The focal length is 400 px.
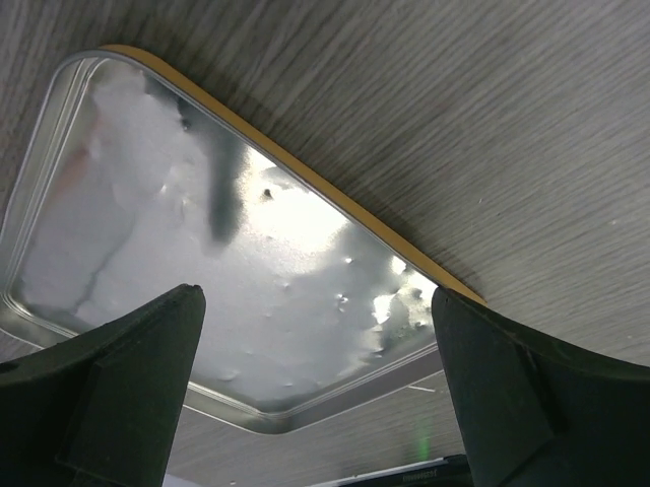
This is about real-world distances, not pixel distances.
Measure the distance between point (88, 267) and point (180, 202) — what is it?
68 mm

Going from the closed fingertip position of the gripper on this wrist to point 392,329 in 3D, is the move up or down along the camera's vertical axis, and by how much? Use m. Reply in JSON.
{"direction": "down", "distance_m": 0.021}

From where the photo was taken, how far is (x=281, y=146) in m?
0.127

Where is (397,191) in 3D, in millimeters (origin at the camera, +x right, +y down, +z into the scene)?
(24, -18, 134)

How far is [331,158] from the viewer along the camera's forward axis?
0.128 metres

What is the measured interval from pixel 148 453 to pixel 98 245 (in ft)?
0.323

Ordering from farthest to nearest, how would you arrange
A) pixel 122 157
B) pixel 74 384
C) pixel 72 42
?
pixel 122 157
pixel 72 42
pixel 74 384

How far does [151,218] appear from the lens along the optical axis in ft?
0.503

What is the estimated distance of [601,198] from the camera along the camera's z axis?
12.8 centimetres

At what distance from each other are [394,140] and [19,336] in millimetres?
224

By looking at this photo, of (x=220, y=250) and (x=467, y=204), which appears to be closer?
(x=467, y=204)

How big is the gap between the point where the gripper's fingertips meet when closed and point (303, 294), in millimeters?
28

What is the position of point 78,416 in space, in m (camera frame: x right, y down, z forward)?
(-0.046, 0.032, 0.074)

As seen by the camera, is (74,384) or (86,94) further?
(86,94)

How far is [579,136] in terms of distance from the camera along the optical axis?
11.5 cm

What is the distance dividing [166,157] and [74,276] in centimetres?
9.4

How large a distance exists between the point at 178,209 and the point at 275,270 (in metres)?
0.045

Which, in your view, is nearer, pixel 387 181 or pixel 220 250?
pixel 387 181

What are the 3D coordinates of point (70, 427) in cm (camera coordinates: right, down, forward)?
(-4.6, 3.3, 7.1)

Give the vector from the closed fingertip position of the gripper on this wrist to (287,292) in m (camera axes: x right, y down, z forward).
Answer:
(-0.013, 0.003, 0.027)

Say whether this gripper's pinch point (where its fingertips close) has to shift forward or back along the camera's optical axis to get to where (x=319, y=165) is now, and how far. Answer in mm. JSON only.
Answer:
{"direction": "back", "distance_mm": 19}

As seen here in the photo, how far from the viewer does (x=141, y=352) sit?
99mm

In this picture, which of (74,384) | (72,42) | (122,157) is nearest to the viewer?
(74,384)

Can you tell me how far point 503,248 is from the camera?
14.7 cm

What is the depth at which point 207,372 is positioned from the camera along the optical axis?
0.238m

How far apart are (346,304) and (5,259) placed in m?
0.157

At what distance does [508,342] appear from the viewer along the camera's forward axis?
9.2 centimetres
